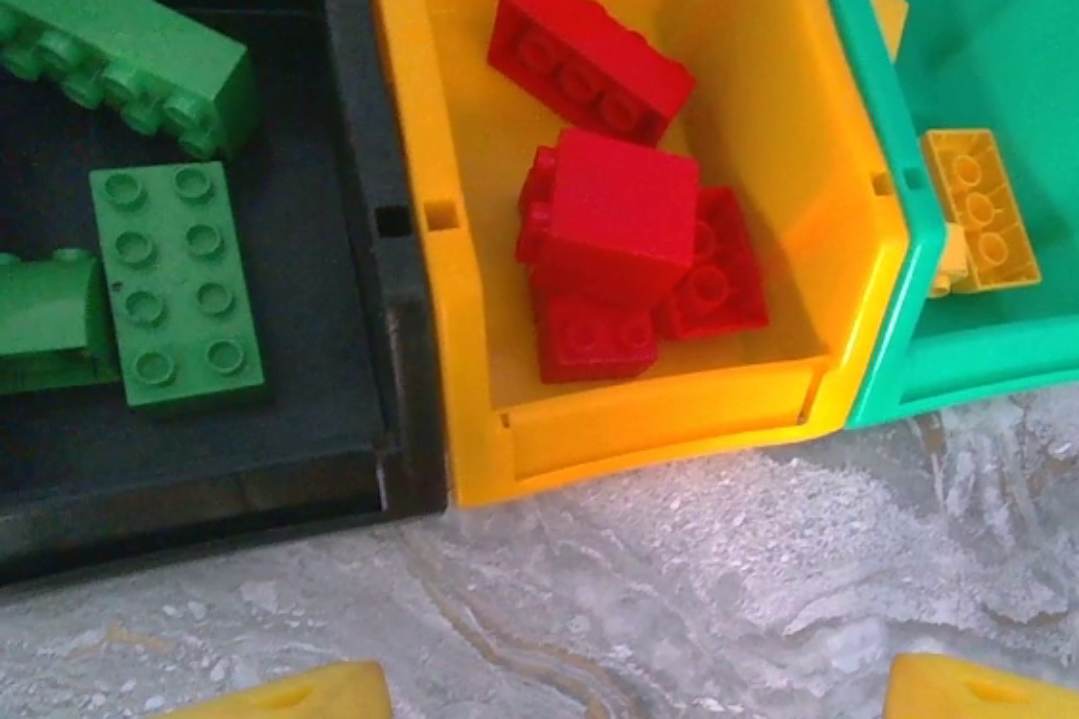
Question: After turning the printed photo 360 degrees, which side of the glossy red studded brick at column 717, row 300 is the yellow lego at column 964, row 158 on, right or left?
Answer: right

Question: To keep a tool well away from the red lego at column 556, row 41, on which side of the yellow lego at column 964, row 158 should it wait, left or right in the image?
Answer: right

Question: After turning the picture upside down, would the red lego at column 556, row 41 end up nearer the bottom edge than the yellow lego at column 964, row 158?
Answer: yes

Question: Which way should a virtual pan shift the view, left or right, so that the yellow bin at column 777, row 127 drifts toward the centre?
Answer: right

